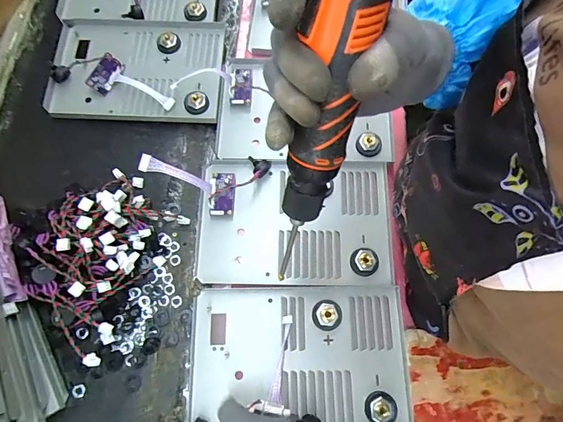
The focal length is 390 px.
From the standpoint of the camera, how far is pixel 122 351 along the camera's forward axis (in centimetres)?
48.7

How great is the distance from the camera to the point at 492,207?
0.757ft

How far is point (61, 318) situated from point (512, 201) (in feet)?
1.57

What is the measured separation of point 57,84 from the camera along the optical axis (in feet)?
1.91

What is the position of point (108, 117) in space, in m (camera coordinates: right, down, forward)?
(-0.261, -0.140, 0.583)

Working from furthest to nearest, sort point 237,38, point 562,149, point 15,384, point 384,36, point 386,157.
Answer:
point 237,38
point 386,157
point 15,384
point 384,36
point 562,149

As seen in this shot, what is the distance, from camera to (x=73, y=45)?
60.9cm

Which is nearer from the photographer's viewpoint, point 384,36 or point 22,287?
point 384,36

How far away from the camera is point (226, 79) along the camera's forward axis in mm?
582

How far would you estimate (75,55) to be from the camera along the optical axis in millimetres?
614

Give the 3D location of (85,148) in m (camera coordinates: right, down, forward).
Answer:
(-0.284, -0.091, 0.561)

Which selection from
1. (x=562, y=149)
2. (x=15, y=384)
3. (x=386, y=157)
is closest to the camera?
(x=562, y=149)

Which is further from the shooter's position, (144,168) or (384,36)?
(144,168)

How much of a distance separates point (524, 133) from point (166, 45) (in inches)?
21.82

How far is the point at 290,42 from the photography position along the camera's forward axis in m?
0.22

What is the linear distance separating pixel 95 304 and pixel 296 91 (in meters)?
0.39

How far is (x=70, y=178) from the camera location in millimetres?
552

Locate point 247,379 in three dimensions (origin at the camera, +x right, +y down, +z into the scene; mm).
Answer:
(-42, 209, 480)

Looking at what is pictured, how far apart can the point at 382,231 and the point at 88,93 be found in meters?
0.48

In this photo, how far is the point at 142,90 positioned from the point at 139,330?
0.34 meters

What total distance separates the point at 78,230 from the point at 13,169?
0.18m

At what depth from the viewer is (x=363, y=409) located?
0.47 m

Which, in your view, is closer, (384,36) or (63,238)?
(384,36)
